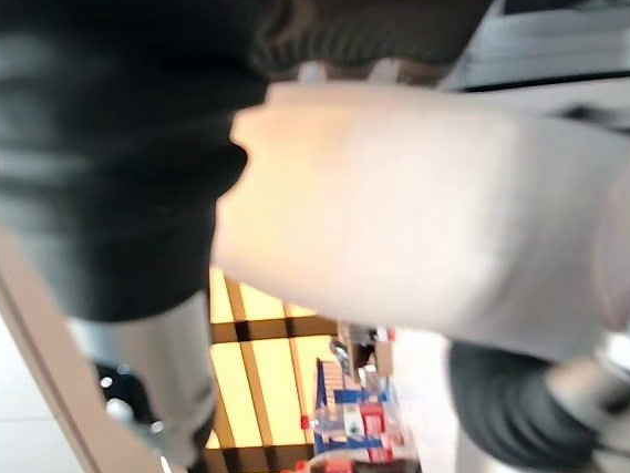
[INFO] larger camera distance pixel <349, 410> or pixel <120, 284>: pixel <349, 410>
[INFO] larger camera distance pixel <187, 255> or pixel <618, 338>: pixel <618, 338>
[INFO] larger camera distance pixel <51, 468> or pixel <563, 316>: pixel <51, 468>
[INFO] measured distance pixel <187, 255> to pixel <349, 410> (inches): 33.9
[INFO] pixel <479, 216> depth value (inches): 4.5
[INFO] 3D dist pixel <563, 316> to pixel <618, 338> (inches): 0.6
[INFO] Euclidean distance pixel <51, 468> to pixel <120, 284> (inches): 43.1
